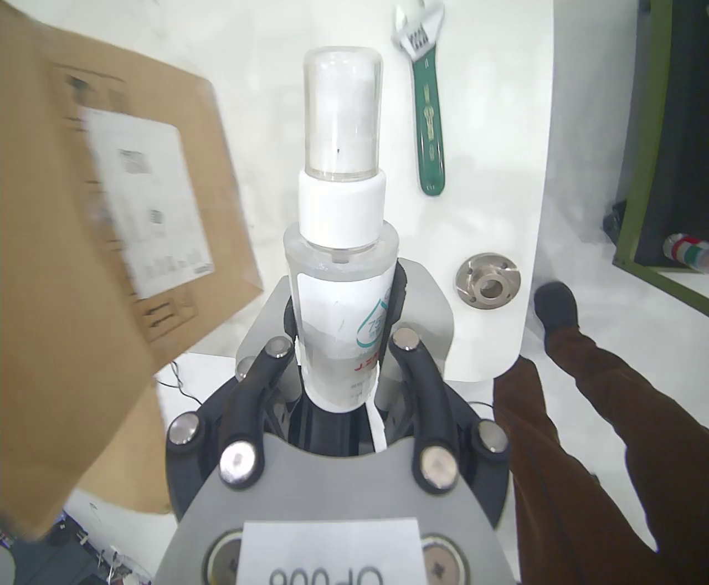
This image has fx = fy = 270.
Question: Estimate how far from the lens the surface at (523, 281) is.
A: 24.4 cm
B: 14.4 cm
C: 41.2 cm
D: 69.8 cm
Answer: A

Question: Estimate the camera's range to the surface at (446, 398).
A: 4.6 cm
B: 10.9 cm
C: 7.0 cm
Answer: C

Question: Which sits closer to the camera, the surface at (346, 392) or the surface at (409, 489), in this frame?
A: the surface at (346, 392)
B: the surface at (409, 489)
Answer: B

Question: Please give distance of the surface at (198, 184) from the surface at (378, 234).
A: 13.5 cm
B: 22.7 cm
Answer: B

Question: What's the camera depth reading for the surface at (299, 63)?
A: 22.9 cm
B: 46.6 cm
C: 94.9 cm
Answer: A

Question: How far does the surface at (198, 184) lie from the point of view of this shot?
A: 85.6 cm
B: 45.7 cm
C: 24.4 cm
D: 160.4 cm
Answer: C

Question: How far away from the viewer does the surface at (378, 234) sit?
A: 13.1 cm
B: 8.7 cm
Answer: B

